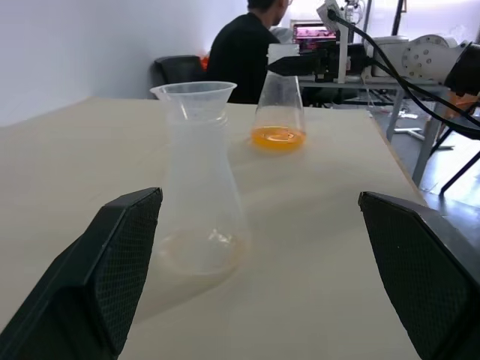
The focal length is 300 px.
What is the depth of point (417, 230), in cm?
7.0
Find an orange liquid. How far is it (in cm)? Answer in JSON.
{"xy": [271, 138], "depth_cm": 46.7}
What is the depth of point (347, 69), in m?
0.385
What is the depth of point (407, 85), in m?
0.371
